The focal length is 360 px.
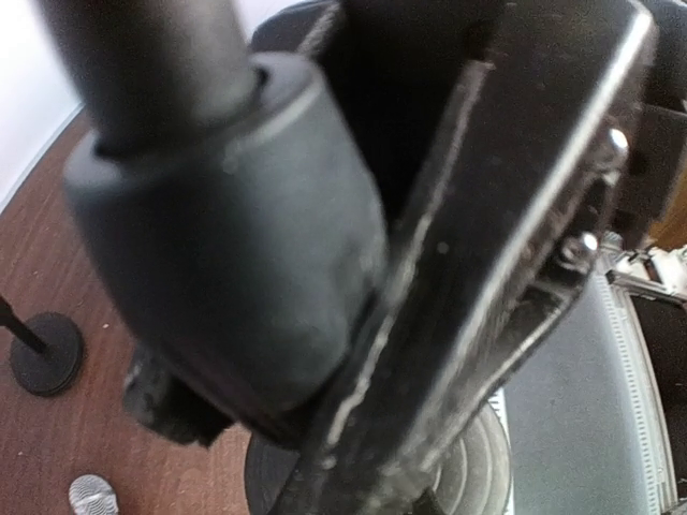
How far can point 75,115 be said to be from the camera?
22.15 inches

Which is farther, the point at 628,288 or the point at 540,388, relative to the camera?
the point at 628,288

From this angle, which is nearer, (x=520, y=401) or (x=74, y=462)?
(x=74, y=462)

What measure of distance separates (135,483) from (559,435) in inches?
22.46

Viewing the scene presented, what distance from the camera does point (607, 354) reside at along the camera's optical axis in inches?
22.32

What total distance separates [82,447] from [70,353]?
0.366ft

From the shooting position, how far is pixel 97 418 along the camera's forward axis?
0.316 meters

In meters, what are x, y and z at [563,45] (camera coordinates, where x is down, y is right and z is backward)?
(-0.025, 0.024, -0.031)

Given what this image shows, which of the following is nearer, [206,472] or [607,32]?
[607,32]

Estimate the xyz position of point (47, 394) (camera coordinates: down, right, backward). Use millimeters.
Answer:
(147, -357, -302)

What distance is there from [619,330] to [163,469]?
2.711ft

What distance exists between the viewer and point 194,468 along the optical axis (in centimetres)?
32.4

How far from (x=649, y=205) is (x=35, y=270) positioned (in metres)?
0.608

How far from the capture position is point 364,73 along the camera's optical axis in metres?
0.067

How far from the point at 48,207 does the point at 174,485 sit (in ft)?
1.527

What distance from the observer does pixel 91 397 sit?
0.327 metres

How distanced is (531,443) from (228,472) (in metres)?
0.405

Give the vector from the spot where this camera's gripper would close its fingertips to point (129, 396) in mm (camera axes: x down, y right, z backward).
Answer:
(-35, -33, 50)

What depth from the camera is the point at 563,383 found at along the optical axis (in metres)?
0.505

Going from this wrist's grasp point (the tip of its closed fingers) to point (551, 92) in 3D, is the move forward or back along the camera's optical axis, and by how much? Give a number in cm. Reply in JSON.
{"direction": "back", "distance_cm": 6.2}

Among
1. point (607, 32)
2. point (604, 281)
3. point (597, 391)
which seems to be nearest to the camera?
point (607, 32)

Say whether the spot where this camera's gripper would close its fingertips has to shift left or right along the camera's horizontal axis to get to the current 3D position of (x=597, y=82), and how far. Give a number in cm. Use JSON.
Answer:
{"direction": "right", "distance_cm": 2.5}

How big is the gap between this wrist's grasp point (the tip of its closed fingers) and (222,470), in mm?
322

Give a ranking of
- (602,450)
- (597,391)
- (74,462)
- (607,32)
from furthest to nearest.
(597,391), (602,450), (74,462), (607,32)

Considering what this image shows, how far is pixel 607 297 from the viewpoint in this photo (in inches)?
25.90

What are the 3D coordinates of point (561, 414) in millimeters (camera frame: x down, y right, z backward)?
(229, 328, -472)

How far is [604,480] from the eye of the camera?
0.420 metres
